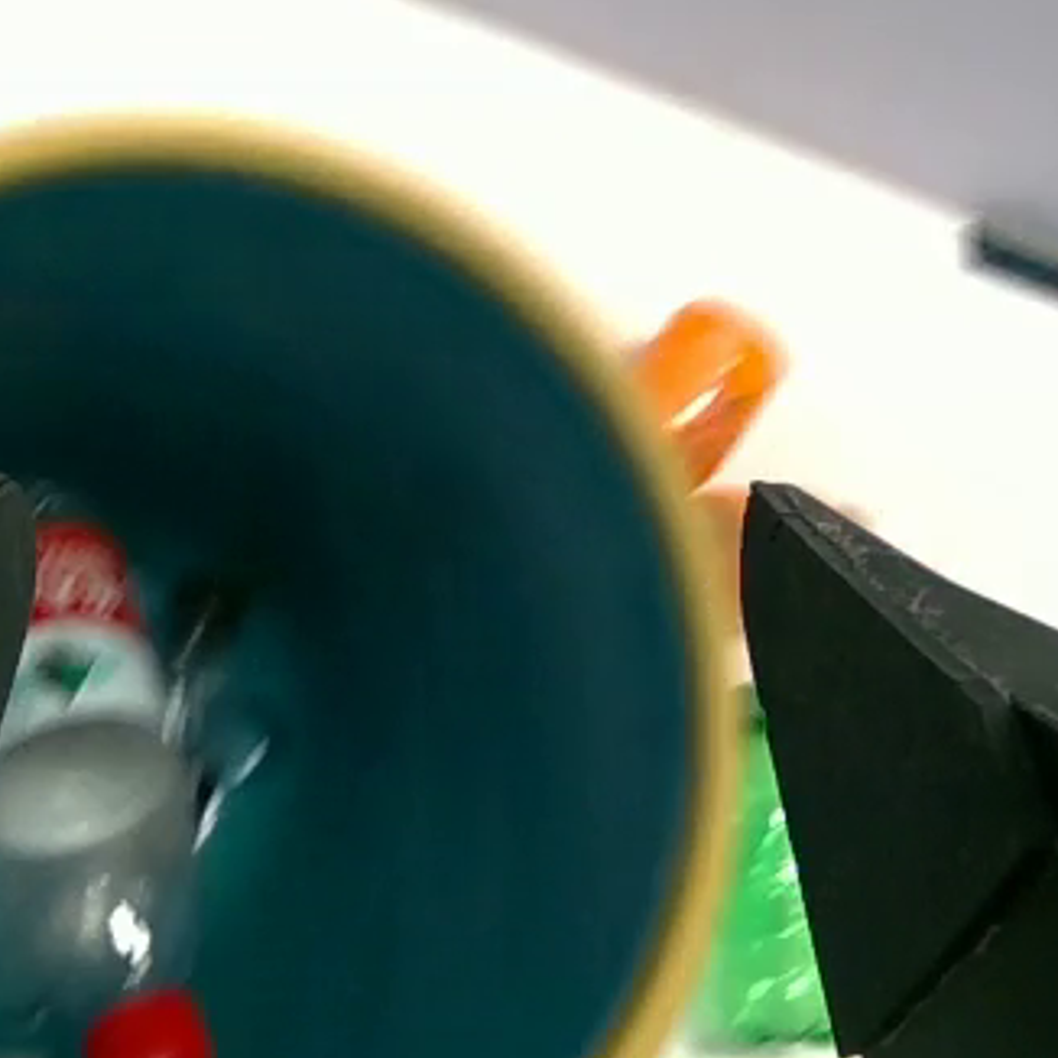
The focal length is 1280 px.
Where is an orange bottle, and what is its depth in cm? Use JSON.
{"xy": [705, 368], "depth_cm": 62.3}
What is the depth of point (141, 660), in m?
0.419
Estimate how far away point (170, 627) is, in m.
0.493
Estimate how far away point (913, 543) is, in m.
0.735
